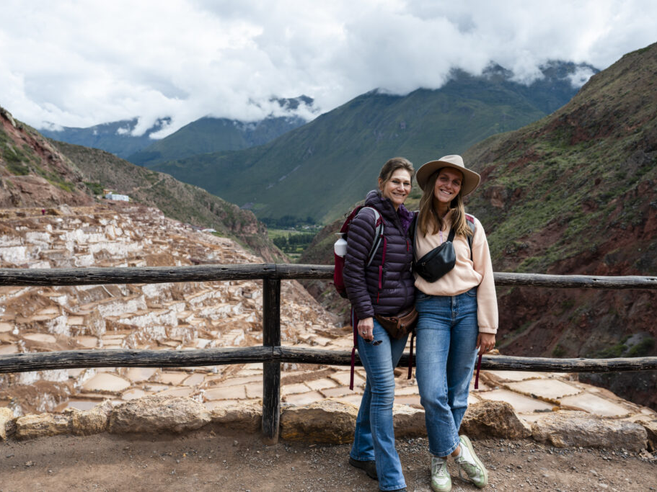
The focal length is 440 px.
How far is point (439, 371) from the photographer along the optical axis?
2676 millimetres

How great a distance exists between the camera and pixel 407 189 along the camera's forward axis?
265 cm

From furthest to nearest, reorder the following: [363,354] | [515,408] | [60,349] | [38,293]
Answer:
[38,293]
[60,349]
[515,408]
[363,354]

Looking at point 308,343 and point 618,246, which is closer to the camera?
point 308,343

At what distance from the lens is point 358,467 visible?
3094 mm

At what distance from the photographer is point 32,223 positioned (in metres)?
18.7

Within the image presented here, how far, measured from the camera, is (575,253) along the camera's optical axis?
61.5ft

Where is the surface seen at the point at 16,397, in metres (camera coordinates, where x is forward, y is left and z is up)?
(7.22, 4.98, -2.44)

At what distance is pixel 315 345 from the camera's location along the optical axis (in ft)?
24.8

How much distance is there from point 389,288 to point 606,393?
3.91m

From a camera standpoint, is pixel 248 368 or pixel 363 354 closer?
pixel 363 354

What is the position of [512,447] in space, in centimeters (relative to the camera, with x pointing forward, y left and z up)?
(340, -142, -156)

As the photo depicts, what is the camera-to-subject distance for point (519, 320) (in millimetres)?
19422

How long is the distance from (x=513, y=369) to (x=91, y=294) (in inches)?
526

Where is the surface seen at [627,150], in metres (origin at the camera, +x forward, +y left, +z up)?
(22.58, -15.37, 4.90)

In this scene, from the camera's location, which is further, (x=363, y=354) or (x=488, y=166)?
(x=488, y=166)

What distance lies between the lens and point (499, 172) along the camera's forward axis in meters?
33.8

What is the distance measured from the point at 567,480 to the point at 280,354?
2.19m

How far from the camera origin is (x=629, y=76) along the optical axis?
32.5 m

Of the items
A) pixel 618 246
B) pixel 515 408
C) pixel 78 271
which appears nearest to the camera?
pixel 78 271

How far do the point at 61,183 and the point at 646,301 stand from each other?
152 feet

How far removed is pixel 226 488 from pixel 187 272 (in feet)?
4.86

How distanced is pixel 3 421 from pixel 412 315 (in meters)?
3.25
